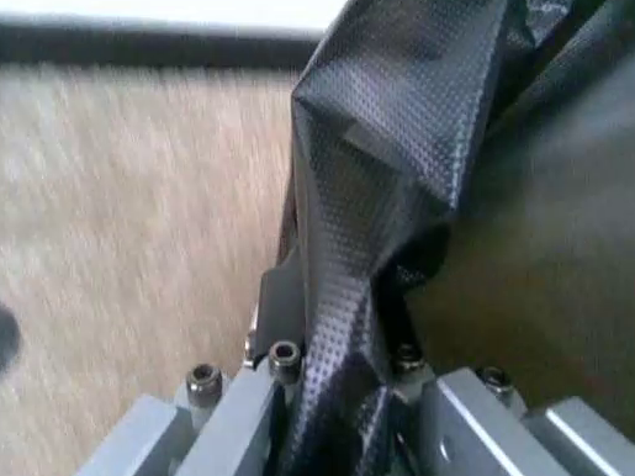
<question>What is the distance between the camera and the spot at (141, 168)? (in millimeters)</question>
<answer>386 millimeters.</answer>
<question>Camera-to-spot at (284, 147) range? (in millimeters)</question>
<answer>439 millimeters.</answer>
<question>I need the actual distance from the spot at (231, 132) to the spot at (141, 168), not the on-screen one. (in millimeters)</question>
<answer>98 millimeters.</answer>
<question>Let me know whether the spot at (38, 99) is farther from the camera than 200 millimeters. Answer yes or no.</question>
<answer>Yes.</answer>
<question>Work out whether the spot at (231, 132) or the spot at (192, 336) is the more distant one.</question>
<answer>The spot at (231, 132).</answer>
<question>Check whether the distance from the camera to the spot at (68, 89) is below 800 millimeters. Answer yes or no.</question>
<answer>Yes.</answer>
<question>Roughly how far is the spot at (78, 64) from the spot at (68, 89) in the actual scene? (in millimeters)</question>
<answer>22 millimeters.</answer>
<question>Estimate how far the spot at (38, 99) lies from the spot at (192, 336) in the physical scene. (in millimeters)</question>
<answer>240 millimeters.</answer>
